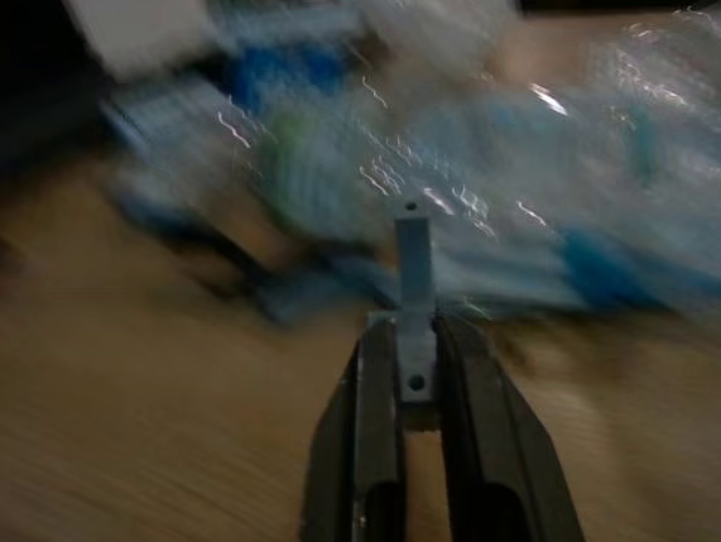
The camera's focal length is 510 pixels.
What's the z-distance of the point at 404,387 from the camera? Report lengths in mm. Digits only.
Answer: 94
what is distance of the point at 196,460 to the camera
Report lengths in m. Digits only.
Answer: 0.17
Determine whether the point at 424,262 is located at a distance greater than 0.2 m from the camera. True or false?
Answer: False
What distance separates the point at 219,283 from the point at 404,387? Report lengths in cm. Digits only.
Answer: 17
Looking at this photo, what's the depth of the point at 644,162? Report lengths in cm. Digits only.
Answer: 18
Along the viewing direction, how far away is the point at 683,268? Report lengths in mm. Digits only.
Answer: 170
